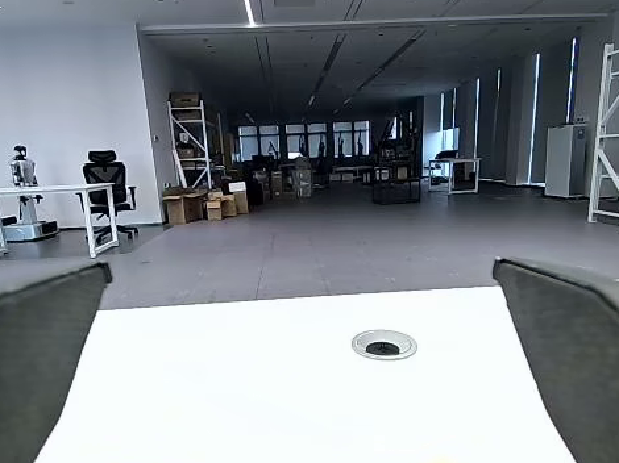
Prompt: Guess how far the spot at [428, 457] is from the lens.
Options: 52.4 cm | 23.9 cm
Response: 23.9 cm

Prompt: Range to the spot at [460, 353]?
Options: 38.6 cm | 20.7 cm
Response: 38.6 cm

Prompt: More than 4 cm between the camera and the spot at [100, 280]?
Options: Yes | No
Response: Yes

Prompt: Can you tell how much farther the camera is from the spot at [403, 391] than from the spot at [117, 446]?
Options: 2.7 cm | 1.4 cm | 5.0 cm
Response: 5.0 cm

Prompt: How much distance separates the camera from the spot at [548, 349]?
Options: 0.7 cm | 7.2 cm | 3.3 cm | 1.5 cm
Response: 7.2 cm

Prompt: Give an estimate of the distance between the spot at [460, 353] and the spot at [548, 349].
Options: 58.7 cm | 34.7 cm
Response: 34.7 cm

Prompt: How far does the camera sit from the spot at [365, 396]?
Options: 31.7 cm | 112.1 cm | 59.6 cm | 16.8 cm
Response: 31.7 cm

